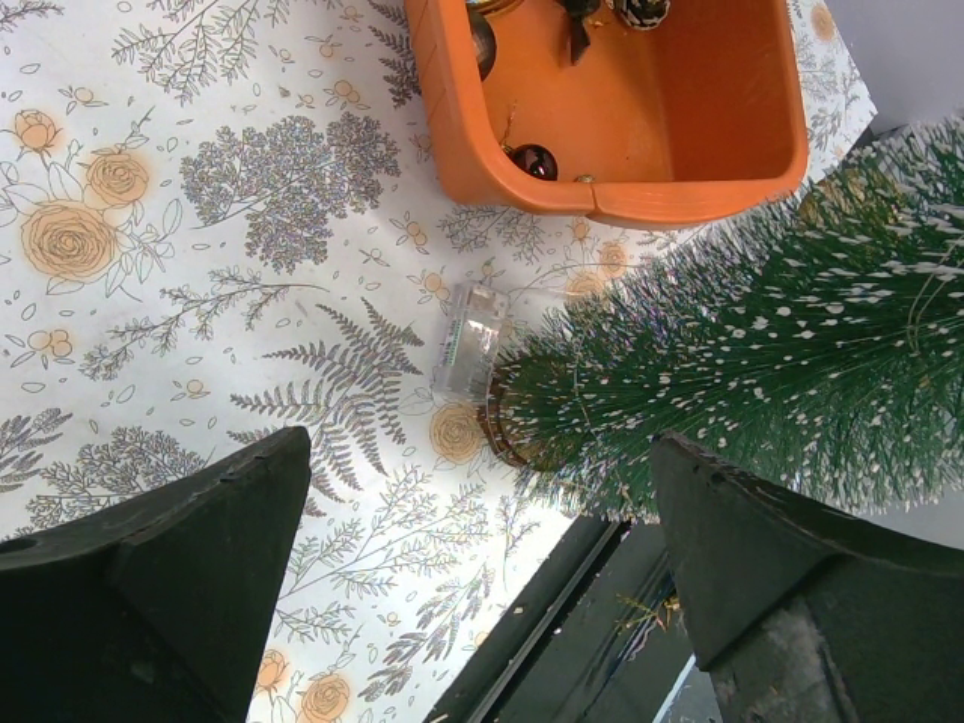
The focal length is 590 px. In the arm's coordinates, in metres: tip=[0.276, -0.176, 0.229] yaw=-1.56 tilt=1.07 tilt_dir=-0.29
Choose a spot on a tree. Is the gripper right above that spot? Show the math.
Tree: at (794, 339)
Spot straight below the gripper: (301, 439)
Gap right in the image ≈ 0.085 m
Gap up in the image ≈ 0.030 m
Image right, in the arm's axes = (cos(yaw), sin(yaw)) = (cos(-1.56), sin(-1.56)) = (0.011, -1.000)
Image up, in the arm's axes = (-sin(yaw), cos(yaw)) = (1.000, 0.011)
Move = gap right × image right + gap up × image up = 0.085 × (0.011, -1.000) + 0.030 × (1.000, 0.011) = (0.031, -0.085) m
Target = tip + move = (0.276, -0.176) + (0.031, -0.085) = (0.307, -0.261) m
Length of the move = √(0.031² + (-0.085)²) = 0.090 m
Lined up (within 0.02 m)? 0.090 ≥ 0.02, so no
